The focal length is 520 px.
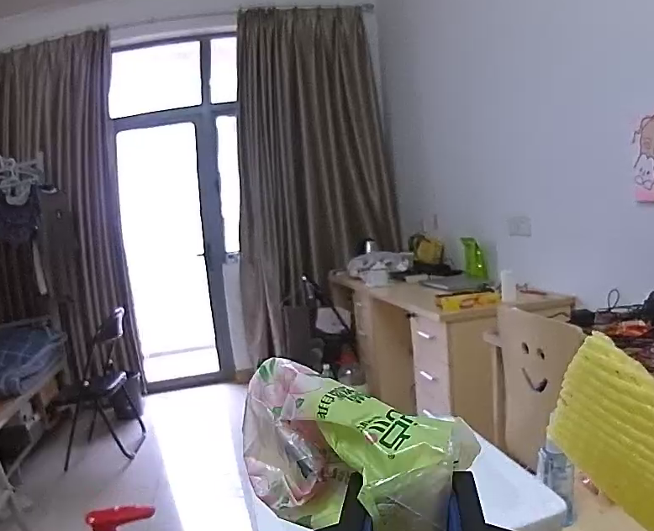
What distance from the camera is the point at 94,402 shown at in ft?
8.34

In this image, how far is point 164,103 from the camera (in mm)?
3677

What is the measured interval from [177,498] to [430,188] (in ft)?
7.45

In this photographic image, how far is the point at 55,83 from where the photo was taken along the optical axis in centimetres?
329.5

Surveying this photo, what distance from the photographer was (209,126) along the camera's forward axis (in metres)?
3.74

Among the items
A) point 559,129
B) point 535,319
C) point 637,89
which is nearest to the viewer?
point 535,319

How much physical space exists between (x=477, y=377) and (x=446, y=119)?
1661 millimetres

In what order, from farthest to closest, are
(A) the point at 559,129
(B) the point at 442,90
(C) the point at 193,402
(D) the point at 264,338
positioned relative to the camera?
(D) the point at 264,338 > (C) the point at 193,402 > (B) the point at 442,90 > (A) the point at 559,129

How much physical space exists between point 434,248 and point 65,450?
8.122ft

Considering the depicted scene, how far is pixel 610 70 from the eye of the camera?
1.50m

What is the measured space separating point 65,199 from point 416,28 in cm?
258.6

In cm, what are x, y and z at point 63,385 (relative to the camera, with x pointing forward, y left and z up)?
(317.3, 184.0, -73.2)

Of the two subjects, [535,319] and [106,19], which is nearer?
[535,319]

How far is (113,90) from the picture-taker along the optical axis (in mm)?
3580

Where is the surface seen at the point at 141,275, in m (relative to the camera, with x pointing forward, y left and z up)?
(3.673, 1.374, -0.032)

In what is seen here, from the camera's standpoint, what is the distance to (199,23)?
3.58 metres

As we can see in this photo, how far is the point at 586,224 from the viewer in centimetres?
173.7

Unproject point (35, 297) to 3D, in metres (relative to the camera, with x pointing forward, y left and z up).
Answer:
(3.313, 2.110, -0.141)

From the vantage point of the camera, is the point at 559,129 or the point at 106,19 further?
the point at 106,19

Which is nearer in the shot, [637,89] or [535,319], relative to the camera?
[535,319]

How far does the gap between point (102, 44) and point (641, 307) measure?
3799mm

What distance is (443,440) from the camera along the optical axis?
0.11m

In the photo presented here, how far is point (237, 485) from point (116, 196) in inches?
91.57
